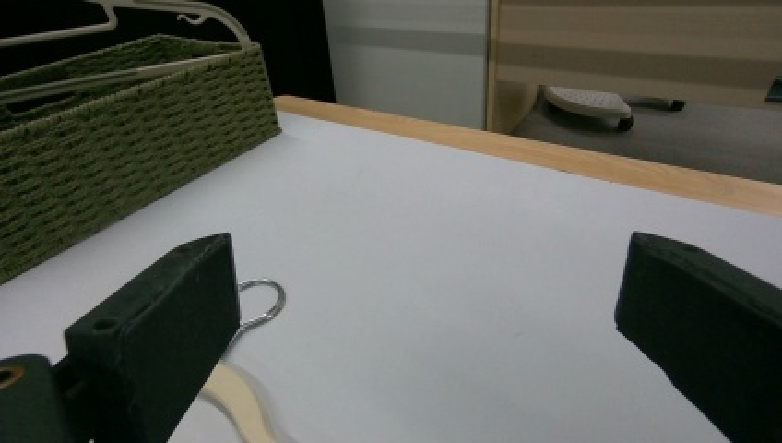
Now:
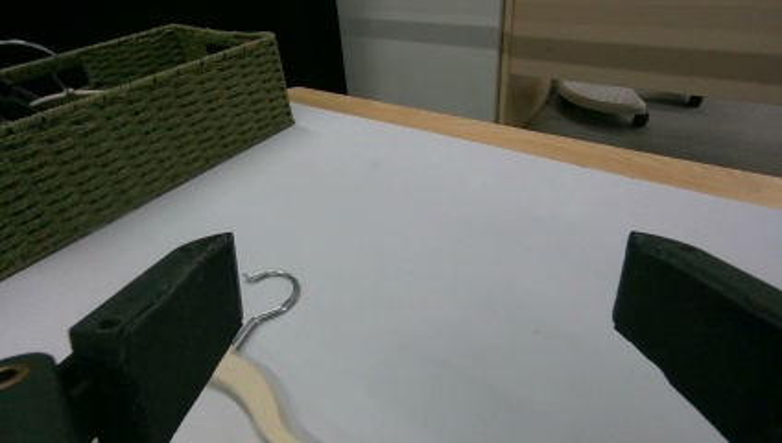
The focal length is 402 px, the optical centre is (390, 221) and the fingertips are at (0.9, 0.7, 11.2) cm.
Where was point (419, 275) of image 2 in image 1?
[405, 281]
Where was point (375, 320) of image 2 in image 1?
[360, 326]
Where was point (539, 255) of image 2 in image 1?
[523, 259]
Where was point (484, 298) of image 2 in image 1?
[470, 302]
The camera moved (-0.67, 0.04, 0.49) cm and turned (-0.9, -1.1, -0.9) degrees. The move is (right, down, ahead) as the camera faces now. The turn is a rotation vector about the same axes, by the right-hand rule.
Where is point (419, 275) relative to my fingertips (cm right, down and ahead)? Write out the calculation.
In image 1: (405, 281)
Lens distortion: small
Without the rotation = (405, 281) rotated by (0.9, 1.1, 0.9) degrees = (412, 275)
Parallax in x = 412 - 419 = -7 px, too small to triangulate
Estimated depth ≈ 31.4 cm
Right of the camera = (x - centre x) · depth / focal length = (419 - 390) · 31.4 / 402 = 2.3 cm
Down from the camera = (y - centre y) · depth / focal length = (275 - 221) · 31.4 / 402 = 4.2 cm
From the fingertips = (right, down, depth) - fingertips = (2.3, 4.2, 31.4) - (0.9, 0.7, 11.2) = (1.4, 3.5, 20.2) cm
Is that point where the fingertips would close? no
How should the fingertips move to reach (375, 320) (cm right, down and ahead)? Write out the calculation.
In image 1: (360, 326)
Lens distortion: small, but the parallax is too slight for a reliable depth
Estimated depth ≈ 28.6 cm
Right of the camera = (x - centre x) · depth / focal length = (375 - 390) · 28.6 / 402 = -1.1 cm
Down from the camera = (y - centre y) · depth / focal length = (320 - 221) · 28.6 / 402 = 7.0 cm
From the fingertips = (right, down, depth) - fingertips = (-1.1, 7.0, 28.6) - (0.9, 0.7, 11.2) = (-2.0, 6.3, 17.4) cm
Is that point where the fingertips would close? no
